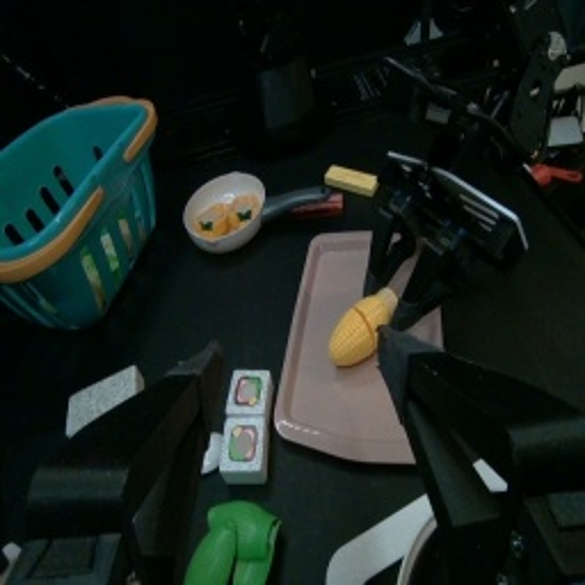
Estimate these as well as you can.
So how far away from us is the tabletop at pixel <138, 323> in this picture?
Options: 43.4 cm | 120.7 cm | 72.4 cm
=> 43.4 cm
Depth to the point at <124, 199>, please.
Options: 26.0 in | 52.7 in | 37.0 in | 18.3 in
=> 18.3 in
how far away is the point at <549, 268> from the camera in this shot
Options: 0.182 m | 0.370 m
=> 0.370 m
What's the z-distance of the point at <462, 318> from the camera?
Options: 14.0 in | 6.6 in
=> 14.0 in
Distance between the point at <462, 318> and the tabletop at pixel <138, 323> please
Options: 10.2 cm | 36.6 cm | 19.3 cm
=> 36.6 cm
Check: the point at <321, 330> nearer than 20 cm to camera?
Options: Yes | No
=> No
